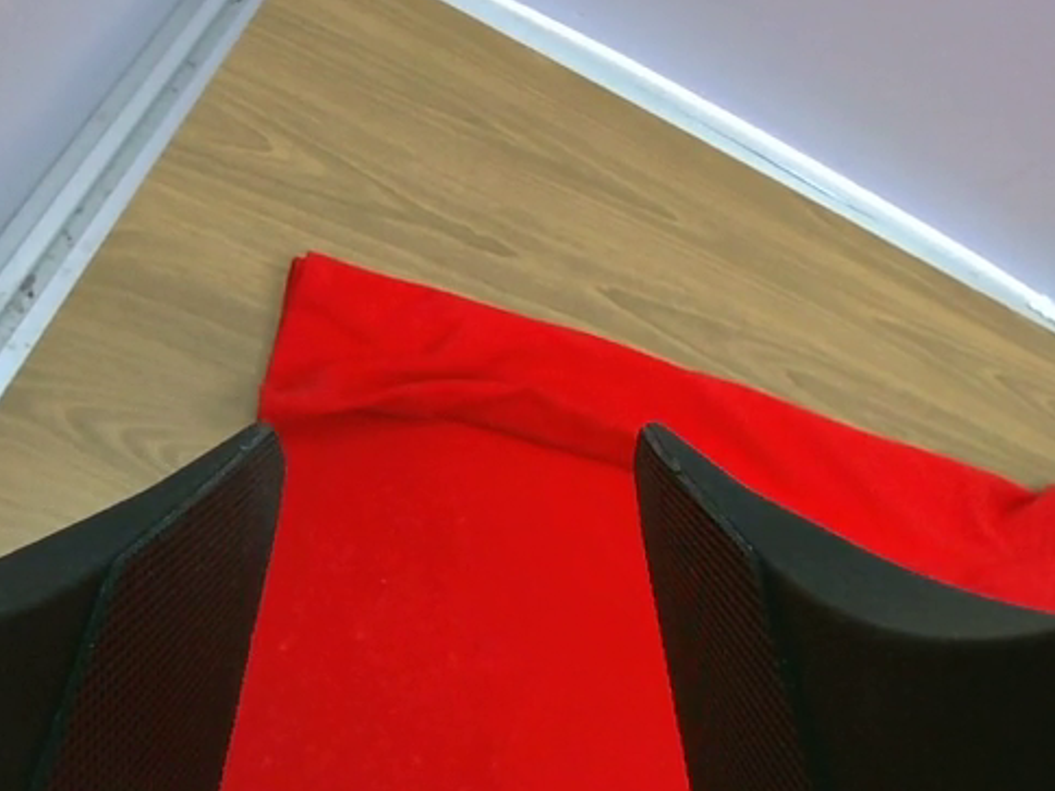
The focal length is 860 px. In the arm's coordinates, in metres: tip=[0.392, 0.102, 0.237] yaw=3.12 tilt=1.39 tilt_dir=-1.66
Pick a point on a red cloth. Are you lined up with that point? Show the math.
Red cloth: at (456, 687)
Going straight down, the gripper lands at: (266, 640)
Offset right in the image ≈ 0.078 m
Offset up in the image ≈ -0.013 m
Image right, in the arm's axes = (cos(yaw), sin(yaw)) = (cos(3.12), sin(3.12)) = (-1.000, 0.022)
Image up, in the arm's axes = (-sin(yaw), cos(yaw)) = (-0.022, -1.000)
Move = offset right × image right + offset up × image up = 0.078 × (-1.000, 0.022) + (-0.013) × (-0.022, -1.000) = (-0.078, 0.015) m
Goal = tip + move = (0.392, 0.102) + (-0.078, 0.015) = (0.314, 0.117) m
Distance to move = √((-0.078)² + 0.015²) = 0.079 m
Lined up (within 0.02 m)? 0.079 ≥ 0.02, so no
